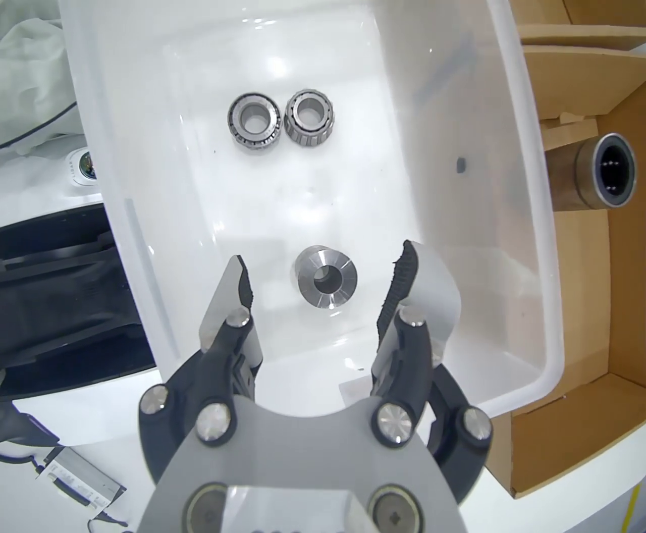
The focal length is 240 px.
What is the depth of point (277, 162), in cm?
18.7
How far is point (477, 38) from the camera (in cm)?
11.1
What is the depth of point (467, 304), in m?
0.174
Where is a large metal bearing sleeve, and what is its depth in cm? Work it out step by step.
Location: (306, 104)
Edge pixels: (284, 117), (333, 117)
Size in the image = 333 - 284 = 49 px
True size ≈ 3.6 cm
Distance = focal length · true size / size in the image = 240 · 3.6 / 49 = 17.6 cm
